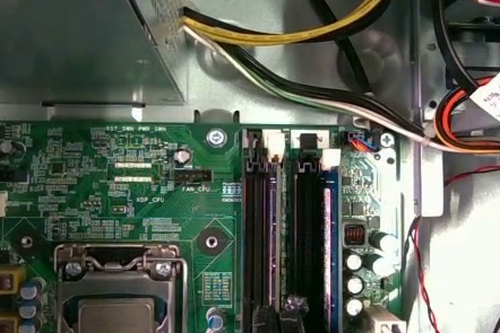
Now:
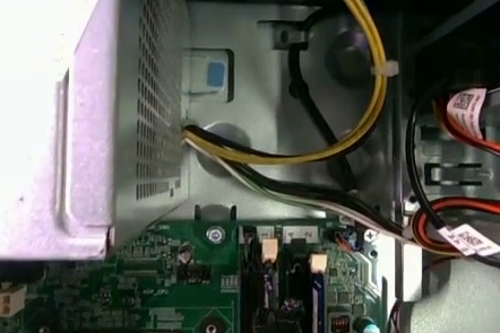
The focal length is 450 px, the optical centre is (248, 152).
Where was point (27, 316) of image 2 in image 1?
[8, 226]
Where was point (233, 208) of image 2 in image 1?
[236, 113]
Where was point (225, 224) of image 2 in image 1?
[227, 126]
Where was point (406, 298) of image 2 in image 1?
[426, 214]
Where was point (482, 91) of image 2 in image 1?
out of view
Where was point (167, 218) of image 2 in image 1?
[164, 119]
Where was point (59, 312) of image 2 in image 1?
[43, 221]
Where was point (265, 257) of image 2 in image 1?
[271, 154]
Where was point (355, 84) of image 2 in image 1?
out of view
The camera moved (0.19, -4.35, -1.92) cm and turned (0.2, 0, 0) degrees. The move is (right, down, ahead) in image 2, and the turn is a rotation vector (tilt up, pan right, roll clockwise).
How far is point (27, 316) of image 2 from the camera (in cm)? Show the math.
Match in image 1: (8, 226)
Lens distortion: small
Without the rotation = (8, 226) rotated by (-0.2, 0, 0) degrees = (8, 228)
Parallax in y = 228 − 316 = -88 px
Pixels from centre = 228 − 152 = 76 px
Depth = (focal length × move down − pixels from centre × move ahead) ÷ parallax = (450 × (-4.35) − 76 × (-1.92)) ÷ (-88) = (-1957.5 − (-145.92)) ÷ (-88) = -1811.58 ÷ (-88) = 20.6 cm
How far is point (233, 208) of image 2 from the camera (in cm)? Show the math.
Match in image 1: (236, 113)
Lens distortion: small
Without the rotation = (236, 113) rotated by (-0.2, 0, 0) degrees = (236, 115)
Parallax in y = 115 − 208 = -93 px
Pixels from centre = 115 − 152 = -37 px
Depth = (focal length × move down − pixels from centre × move ahead) ÷ parallax = (450 × (-4.35) − (-37) × (-1.92)) ÷ (-93) = (-1957.5 − 71.04) ÷ (-93) = -2028.54 ÷ (-93) = 21.8 cm
